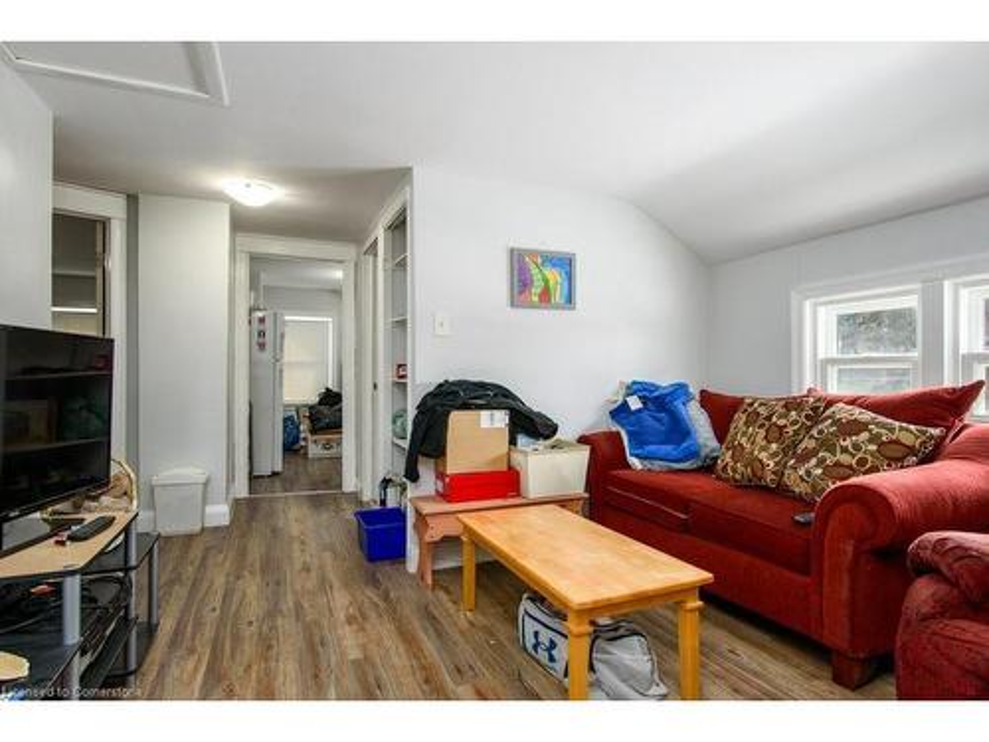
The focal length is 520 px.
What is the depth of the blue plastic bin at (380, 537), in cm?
288.1
